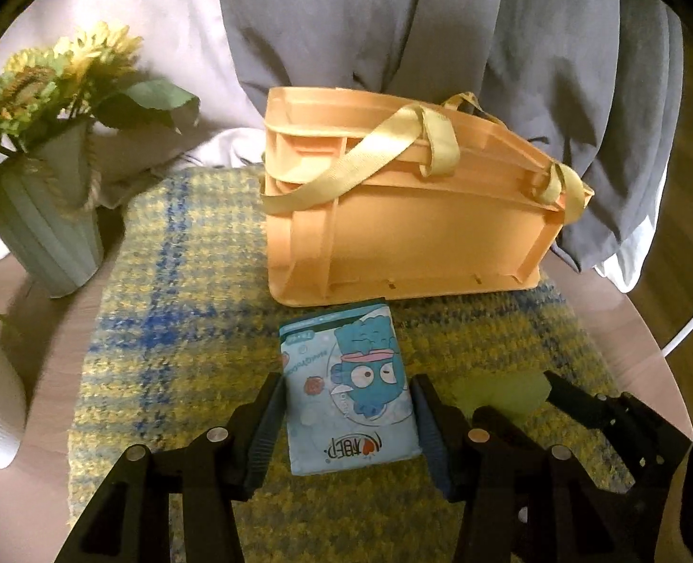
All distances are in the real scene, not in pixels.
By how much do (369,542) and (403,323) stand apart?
0.532ft

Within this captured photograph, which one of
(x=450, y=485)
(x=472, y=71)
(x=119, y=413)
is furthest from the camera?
(x=472, y=71)

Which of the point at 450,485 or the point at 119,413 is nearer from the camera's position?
the point at 450,485

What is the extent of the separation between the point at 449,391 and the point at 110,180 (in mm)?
485

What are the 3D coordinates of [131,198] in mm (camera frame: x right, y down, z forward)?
(-249, -103, 264)

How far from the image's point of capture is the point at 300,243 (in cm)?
19.4

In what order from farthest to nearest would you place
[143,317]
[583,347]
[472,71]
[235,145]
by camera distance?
[235,145]
[472,71]
[583,347]
[143,317]

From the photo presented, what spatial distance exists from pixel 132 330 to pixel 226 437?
0.182 meters

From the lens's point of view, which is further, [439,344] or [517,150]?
[517,150]

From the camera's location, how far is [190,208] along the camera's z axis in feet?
0.935

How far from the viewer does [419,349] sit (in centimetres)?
21.5

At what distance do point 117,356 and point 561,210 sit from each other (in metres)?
0.379

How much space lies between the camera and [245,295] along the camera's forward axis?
0.229 meters

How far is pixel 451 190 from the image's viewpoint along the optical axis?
170 millimetres

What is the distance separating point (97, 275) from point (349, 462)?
0.310 metres

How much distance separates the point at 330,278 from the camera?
22.6cm

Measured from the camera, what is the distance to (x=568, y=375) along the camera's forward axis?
0.691 feet

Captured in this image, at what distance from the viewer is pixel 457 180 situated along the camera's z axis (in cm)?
17.1

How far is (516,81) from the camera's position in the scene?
11.41 inches

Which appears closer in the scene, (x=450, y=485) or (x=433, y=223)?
(x=450, y=485)

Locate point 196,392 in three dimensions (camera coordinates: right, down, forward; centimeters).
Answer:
(-10.0, 7.2, 16.5)

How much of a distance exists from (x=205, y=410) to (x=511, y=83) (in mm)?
510

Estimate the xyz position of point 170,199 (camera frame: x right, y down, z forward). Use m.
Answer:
(-0.196, -0.096, 0.276)
